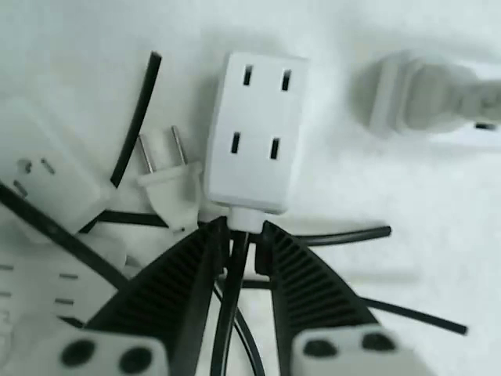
### Which side, left or right, should the arm veer to deliberately nudge the white two-prong plug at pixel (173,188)?
left

### Dragging a cursor across the photo from the left edge to the right edge, which would it pass first, the white two-prong plug or the white plastic outlet block at pixel (253,152)?
the white two-prong plug

### If a text caption were centered exactly between the white two-socket outlet block at pixel (45,164) and the white plastic outlet block at pixel (253,152), on which side of the caption would the white plastic outlet block at pixel (253,152) be: left or right?
right

